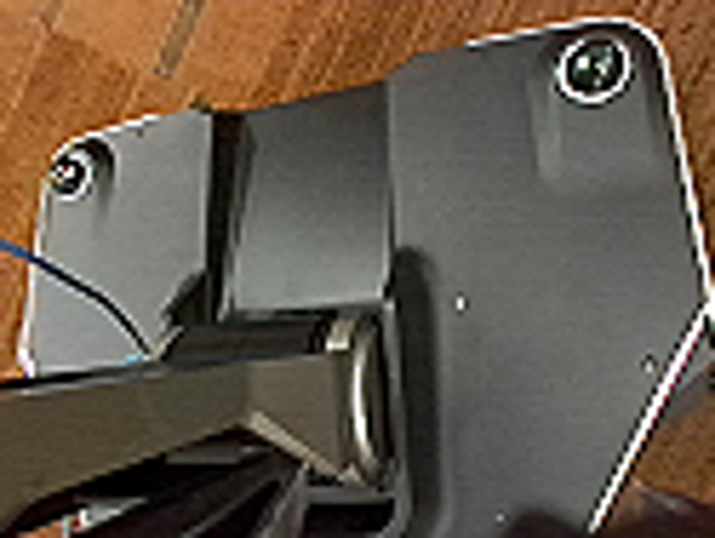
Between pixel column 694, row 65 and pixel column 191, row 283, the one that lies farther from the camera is pixel column 694, row 65.
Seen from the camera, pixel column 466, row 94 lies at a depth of 17 inches.
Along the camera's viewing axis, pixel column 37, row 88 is 40 inches out.
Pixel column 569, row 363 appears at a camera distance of 15 inches.
